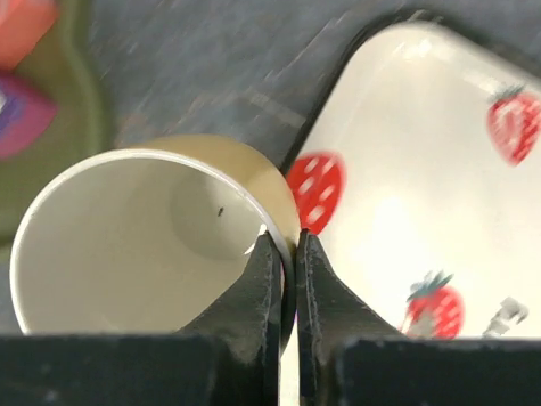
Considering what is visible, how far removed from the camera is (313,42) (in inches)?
11.49

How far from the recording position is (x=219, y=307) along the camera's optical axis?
90mm

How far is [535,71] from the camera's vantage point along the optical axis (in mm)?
276

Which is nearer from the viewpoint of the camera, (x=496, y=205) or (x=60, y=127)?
(x=496, y=205)

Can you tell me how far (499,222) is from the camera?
11.23 inches

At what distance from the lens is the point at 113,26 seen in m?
0.306

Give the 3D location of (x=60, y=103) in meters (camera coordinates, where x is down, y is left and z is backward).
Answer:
(-0.062, 0.129, -0.309)

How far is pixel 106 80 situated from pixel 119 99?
0.014 metres

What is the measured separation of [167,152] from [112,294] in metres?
0.070

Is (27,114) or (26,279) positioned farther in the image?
(27,114)

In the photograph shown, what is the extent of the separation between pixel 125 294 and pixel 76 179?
57 millimetres

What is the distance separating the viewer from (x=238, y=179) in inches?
4.99

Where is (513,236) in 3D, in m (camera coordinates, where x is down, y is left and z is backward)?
(0.020, -0.144, -0.285)

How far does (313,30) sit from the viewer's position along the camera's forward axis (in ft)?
0.955

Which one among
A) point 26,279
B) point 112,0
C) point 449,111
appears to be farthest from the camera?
point 112,0

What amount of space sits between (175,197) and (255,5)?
152 mm

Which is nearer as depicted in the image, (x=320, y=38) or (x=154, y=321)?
(x=154, y=321)

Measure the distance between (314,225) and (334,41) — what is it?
0.363 ft

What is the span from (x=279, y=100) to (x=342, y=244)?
9.5cm

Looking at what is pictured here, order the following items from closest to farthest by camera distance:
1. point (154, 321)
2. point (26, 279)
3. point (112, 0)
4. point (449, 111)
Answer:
point (26, 279) → point (154, 321) → point (449, 111) → point (112, 0)

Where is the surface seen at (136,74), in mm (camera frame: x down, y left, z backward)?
(-80, 83, -307)

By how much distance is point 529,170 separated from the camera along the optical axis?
11.01 inches

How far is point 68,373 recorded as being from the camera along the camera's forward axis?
1.31 inches
